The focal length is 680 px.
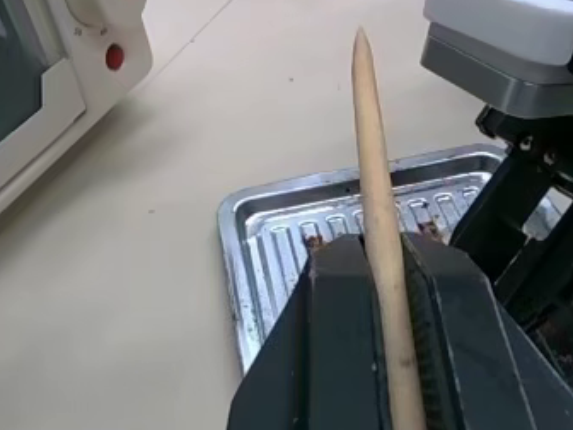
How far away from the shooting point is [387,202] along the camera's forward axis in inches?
3.95

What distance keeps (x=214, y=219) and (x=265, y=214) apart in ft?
0.080

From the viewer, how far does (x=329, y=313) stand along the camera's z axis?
7.3 cm

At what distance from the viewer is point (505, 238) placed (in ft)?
0.709

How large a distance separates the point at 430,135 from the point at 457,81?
14.8 centimetres

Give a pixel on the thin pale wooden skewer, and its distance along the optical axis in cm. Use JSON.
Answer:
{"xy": [384, 299], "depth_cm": 8.0}

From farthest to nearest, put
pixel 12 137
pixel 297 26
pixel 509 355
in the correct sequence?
1. pixel 297 26
2. pixel 12 137
3. pixel 509 355

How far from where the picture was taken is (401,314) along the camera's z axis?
0.077m

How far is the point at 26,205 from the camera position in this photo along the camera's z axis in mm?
323

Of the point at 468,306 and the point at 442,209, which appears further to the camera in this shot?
the point at 442,209

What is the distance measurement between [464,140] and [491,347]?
271mm

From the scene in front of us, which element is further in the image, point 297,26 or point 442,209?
point 297,26

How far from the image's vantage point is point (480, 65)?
175 millimetres

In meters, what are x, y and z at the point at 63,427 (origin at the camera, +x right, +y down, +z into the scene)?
(-0.077, 0.073, 0.235)

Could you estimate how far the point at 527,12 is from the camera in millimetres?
157

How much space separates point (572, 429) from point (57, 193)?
0.985 feet

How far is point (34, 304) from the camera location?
27.8 cm

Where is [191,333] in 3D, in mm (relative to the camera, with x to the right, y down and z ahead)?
(-36, 45, 258)
